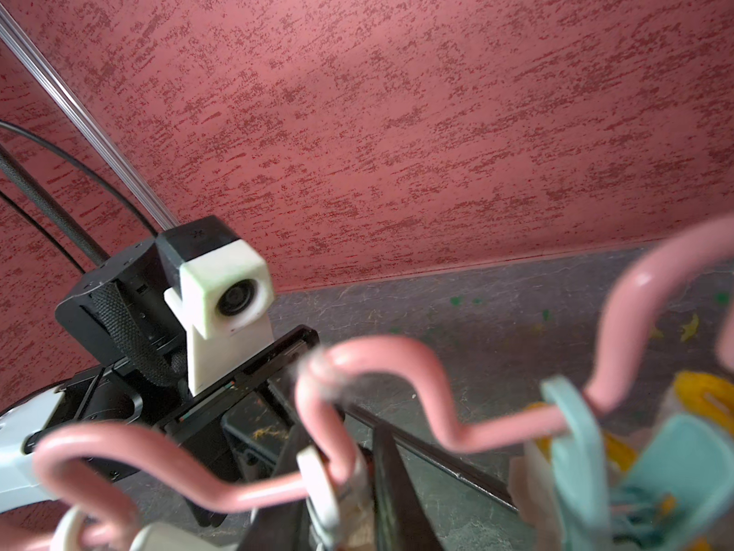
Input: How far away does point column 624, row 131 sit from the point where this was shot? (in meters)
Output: About 0.487 meters.
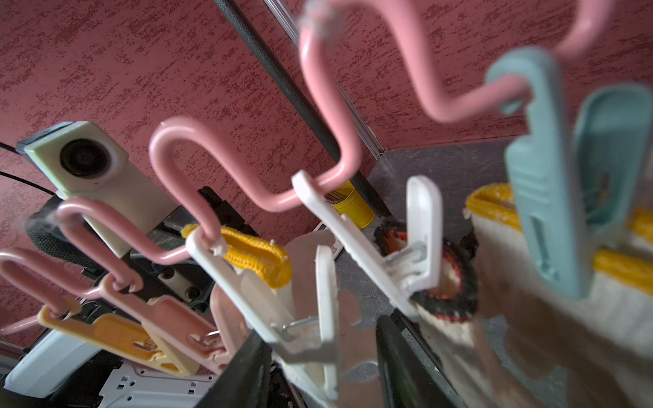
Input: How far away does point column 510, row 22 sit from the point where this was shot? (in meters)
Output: About 0.405 meters.
